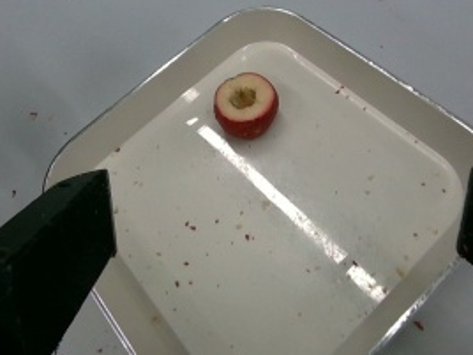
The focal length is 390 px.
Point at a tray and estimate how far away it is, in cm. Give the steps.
Pixel: (288, 228)
Opposite edges: (119, 332), (412, 90)
Span in the image = sqrt((412 - 119)^2 + (332 - 90)^2) = 380 px
Real span: about 15.2 cm
Distance = focal length * real span / span in the image = 390 * 15.2 / 380 = 15.6 cm
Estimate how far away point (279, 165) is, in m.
0.173
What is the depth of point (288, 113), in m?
0.184
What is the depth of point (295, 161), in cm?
17.3
